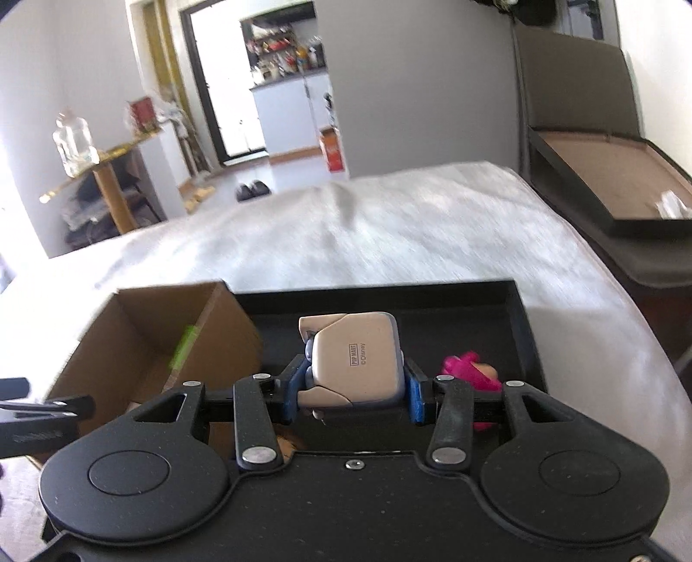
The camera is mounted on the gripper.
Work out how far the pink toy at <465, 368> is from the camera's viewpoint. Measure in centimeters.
21cm
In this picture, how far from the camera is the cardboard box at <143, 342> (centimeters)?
28cm
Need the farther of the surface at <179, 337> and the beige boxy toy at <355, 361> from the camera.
the surface at <179, 337>
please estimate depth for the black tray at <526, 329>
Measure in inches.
9in
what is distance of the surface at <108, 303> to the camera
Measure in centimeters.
24cm
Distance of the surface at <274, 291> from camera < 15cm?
nope
